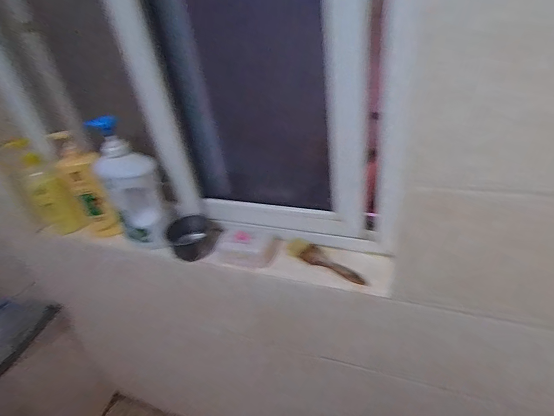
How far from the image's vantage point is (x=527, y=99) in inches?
14.26

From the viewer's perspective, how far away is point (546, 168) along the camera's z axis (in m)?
0.400

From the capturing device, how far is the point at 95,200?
2.726ft

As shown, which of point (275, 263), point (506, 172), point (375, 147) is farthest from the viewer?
point (275, 263)

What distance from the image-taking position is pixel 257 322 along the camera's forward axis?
78.2cm

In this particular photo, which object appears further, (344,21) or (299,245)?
(299,245)

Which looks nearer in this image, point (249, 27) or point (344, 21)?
point (344, 21)

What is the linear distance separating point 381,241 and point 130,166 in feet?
1.898

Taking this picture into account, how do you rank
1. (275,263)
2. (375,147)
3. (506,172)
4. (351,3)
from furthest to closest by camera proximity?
1. (275,263)
2. (375,147)
3. (351,3)
4. (506,172)

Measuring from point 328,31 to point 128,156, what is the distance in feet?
1.637

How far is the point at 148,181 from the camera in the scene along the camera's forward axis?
2.503ft

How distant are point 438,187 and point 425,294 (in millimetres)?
222

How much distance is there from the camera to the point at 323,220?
708 millimetres

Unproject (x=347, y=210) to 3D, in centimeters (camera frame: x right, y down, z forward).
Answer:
(13.9, 0.4, 67.8)

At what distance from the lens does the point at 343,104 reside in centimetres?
55.8

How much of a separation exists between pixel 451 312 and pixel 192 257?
52.0 cm

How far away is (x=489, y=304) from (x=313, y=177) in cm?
50.6

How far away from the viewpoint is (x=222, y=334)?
82.7 centimetres

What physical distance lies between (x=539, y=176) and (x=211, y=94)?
575 millimetres

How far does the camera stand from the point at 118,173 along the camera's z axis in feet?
2.577

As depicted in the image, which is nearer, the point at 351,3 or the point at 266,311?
the point at 351,3

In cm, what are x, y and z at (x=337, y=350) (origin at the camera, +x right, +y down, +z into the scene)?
(13.4, 31.9, 76.3)

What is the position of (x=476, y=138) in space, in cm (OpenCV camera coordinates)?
(23.2, -8.1, 39.8)
